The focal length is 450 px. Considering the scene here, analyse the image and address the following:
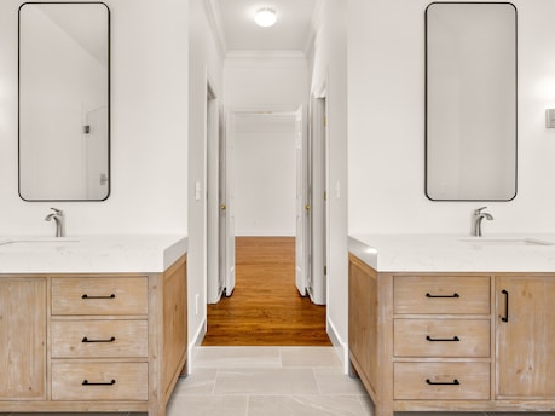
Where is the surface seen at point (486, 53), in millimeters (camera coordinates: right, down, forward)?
(1257, -928, 2694)

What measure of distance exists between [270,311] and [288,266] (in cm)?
246

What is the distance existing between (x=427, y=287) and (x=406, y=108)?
115cm

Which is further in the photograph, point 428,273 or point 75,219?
point 75,219

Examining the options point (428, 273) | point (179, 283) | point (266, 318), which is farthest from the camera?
point (266, 318)

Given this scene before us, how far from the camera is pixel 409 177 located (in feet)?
8.84

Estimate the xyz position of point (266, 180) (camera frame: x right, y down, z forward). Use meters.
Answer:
(-0.25, -0.63, 10.39)

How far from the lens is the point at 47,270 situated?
199cm

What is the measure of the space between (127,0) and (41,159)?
1.08 meters

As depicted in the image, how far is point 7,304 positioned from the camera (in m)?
2.00

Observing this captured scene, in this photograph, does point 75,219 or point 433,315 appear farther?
point 75,219

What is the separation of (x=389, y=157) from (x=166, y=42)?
4.94 ft

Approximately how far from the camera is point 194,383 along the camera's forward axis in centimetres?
264

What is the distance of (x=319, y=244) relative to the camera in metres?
4.40

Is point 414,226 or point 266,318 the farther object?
point 266,318

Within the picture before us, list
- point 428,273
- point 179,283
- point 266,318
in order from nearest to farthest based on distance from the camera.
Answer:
point 428,273 → point 179,283 → point 266,318

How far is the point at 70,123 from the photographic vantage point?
2.67m

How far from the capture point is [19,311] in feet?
6.56

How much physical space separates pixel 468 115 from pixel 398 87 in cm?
45

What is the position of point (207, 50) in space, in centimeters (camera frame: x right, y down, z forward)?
(-57, -128, 362)

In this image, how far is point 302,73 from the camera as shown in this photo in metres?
5.10

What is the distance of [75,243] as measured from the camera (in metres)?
2.30

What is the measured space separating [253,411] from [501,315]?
1.28 metres
